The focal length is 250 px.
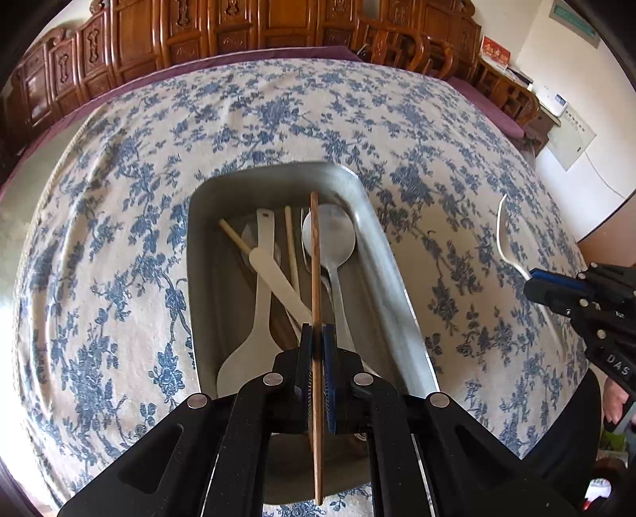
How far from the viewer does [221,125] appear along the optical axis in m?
0.263

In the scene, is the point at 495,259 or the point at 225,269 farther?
the point at 495,259

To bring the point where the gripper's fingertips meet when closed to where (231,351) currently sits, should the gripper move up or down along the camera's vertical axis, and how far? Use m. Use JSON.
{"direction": "down", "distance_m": 0.022}

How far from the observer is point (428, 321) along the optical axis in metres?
0.187

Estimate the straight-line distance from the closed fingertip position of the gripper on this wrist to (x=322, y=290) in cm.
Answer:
5.6

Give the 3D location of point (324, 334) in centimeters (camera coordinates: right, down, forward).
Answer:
(0.3, 2.9, 10.9)

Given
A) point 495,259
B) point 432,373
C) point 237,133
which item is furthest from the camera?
point 237,133

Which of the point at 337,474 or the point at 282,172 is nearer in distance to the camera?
the point at 337,474

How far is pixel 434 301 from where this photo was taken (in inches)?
7.68

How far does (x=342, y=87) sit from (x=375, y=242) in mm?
364

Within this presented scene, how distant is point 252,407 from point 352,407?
0.032 metres

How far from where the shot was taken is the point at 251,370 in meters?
0.138

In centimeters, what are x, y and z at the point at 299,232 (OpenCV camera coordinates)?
(-1.5, -3.2, 20.0)

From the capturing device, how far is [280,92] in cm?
31.6

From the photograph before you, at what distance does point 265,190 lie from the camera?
18.2 cm

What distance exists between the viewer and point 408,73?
469 mm

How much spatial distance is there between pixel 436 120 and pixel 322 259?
0.375m

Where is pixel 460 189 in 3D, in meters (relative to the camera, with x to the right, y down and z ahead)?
(0.185, -0.106, 0.266)

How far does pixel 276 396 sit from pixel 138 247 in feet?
0.648

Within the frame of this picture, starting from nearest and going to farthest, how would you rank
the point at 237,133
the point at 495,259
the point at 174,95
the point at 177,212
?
1. the point at 177,212
2. the point at 495,259
3. the point at 237,133
4. the point at 174,95

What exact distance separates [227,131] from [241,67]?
288 mm

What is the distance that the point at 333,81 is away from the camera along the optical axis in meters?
0.359

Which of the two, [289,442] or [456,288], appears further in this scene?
[456,288]

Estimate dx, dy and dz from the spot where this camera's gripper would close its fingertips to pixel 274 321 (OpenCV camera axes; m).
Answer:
(-0.029, 0.000, 0.033)

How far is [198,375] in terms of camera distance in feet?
0.338

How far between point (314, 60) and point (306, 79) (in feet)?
0.492

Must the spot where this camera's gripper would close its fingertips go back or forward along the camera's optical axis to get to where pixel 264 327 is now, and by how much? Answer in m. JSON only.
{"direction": "forward", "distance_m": 0.025}
